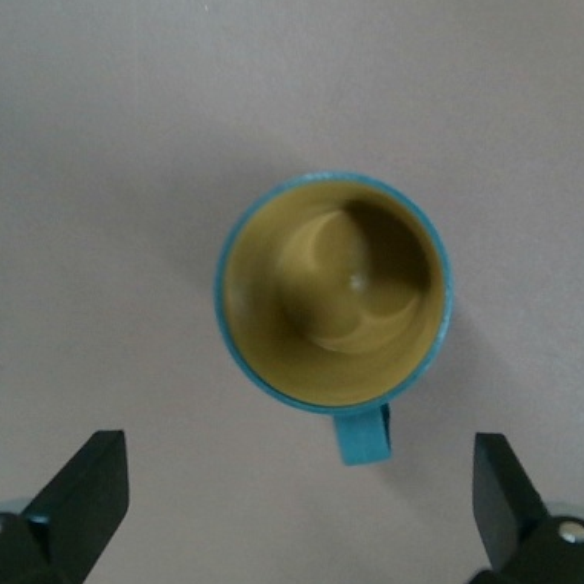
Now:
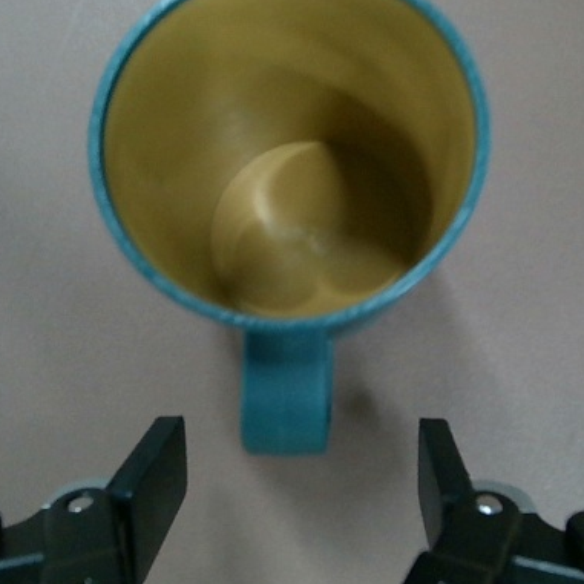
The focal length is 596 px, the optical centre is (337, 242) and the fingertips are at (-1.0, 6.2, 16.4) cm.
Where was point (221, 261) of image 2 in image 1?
[289, 305]
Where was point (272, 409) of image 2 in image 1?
[357, 456]
